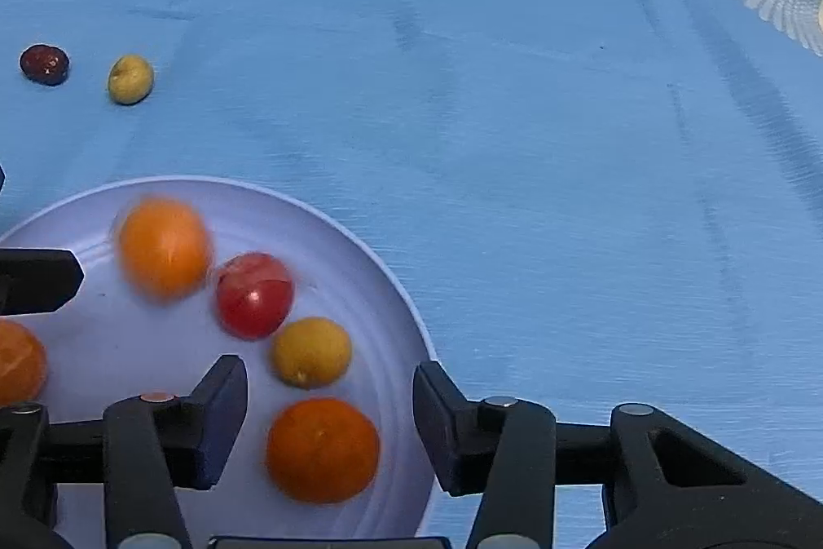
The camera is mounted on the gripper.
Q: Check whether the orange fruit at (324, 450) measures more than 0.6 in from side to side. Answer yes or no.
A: yes
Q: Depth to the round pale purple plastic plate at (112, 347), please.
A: The round pale purple plastic plate at (112, 347) sits about 22.5 cm away.
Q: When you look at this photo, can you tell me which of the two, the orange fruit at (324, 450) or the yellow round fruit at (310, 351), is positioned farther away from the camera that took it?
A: My answer is the yellow round fruit.
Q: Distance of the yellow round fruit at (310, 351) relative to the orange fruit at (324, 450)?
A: ~4.0 cm
